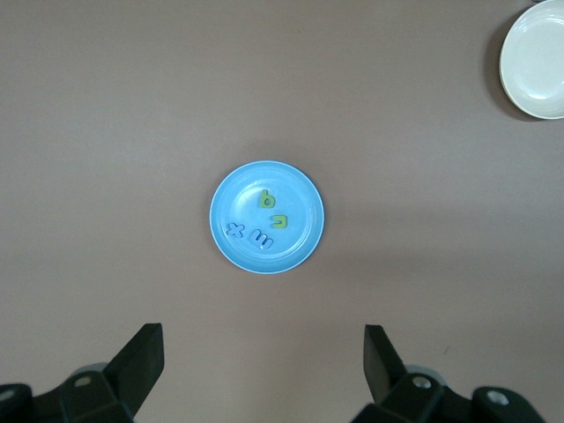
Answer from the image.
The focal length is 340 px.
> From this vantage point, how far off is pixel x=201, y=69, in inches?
Roughly 23.3 inches.
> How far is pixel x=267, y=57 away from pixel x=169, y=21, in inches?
About 7.0 inches apart.
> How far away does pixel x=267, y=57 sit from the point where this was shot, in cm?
It's 59.4 centimetres away.
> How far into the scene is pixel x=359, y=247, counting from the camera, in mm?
Estimated at 636 millimetres.
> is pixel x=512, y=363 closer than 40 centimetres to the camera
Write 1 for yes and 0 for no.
0
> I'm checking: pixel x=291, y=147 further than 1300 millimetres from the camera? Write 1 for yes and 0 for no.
0
